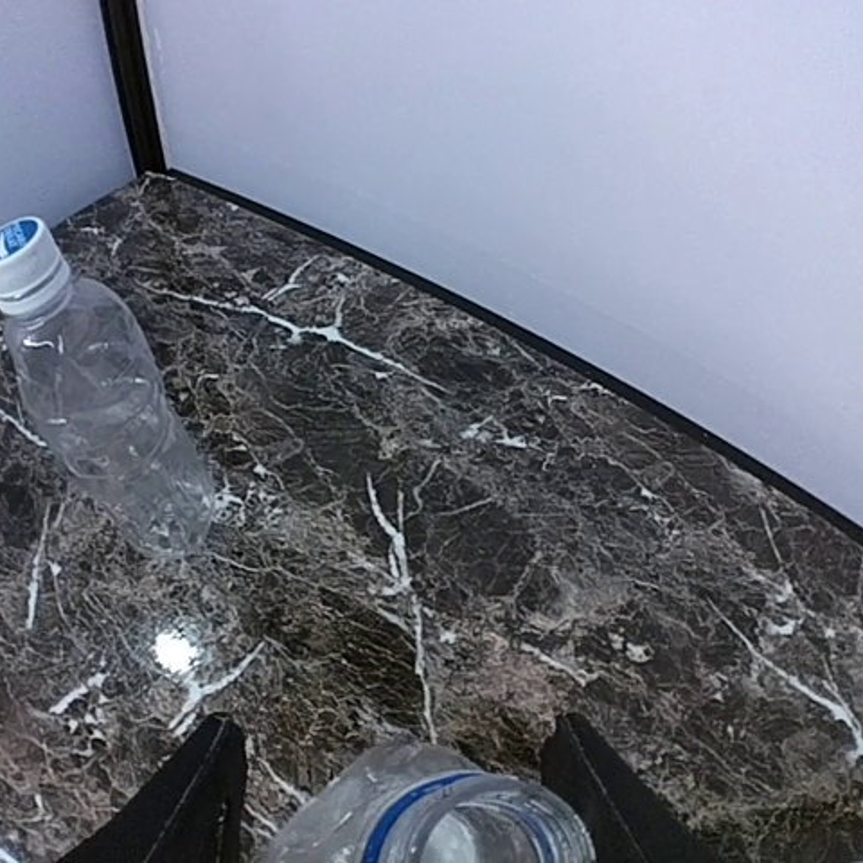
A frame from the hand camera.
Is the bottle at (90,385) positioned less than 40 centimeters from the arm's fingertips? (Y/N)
Y.
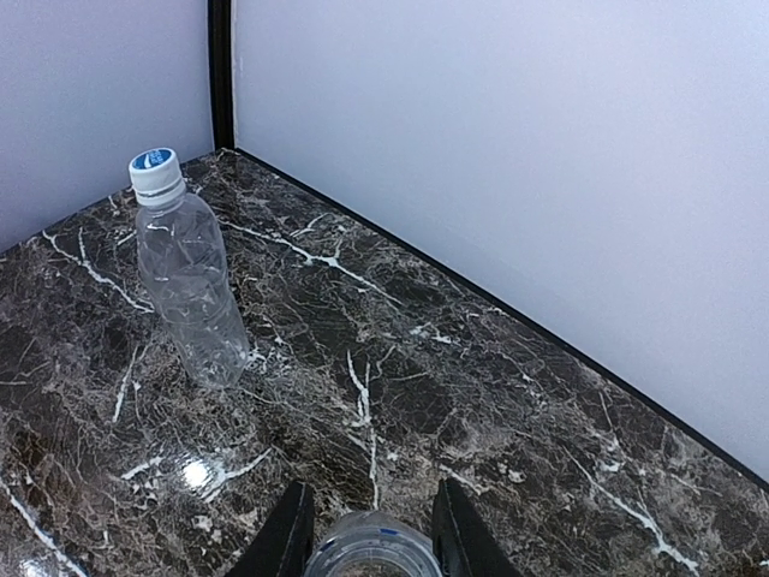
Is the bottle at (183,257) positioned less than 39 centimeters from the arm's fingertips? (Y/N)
Y.
